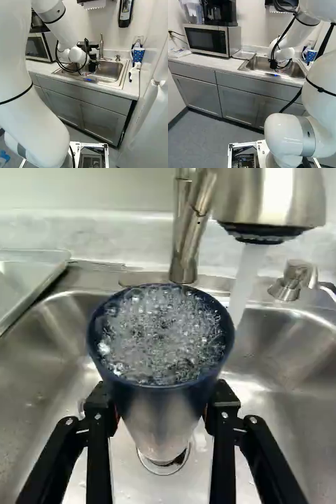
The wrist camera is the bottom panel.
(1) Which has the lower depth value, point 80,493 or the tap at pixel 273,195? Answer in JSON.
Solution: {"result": "tap at pixel 273,195"}
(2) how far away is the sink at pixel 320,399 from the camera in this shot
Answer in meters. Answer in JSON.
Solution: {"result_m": 0.290}
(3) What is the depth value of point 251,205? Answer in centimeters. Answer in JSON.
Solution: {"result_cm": 7.7}
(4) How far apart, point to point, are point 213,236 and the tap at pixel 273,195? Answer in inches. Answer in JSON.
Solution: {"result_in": 12.0}
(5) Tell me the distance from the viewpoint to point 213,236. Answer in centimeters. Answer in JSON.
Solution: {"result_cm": 34.2}
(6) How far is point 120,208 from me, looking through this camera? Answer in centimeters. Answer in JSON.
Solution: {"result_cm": 34.3}
